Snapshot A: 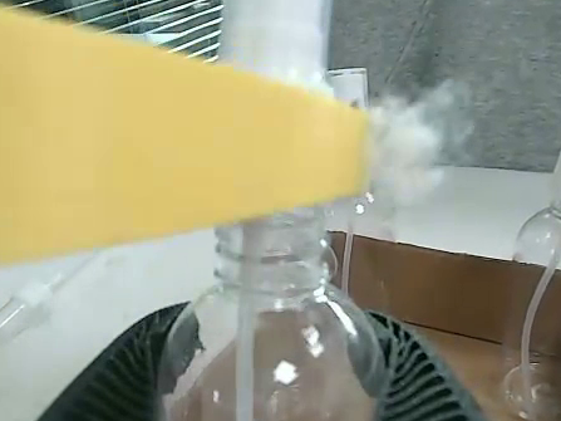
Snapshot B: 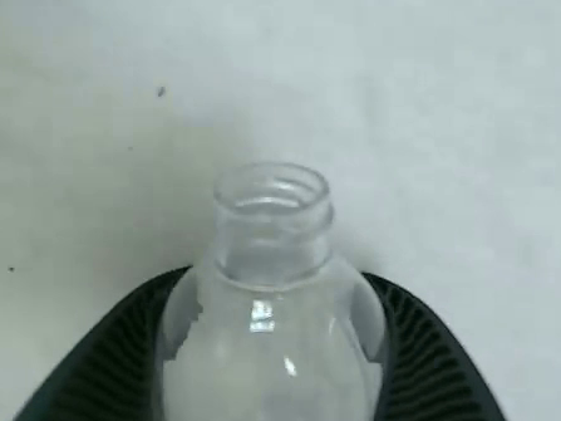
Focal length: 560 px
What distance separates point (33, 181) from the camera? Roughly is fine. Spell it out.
twelve centimetres

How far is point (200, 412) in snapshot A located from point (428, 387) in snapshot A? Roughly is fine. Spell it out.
four centimetres

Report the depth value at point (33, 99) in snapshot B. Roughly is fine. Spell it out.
twelve centimetres

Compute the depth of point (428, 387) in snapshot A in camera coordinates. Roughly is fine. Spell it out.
ten centimetres

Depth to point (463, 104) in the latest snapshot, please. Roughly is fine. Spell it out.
twelve centimetres

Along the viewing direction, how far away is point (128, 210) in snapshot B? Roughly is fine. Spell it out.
thirteen centimetres

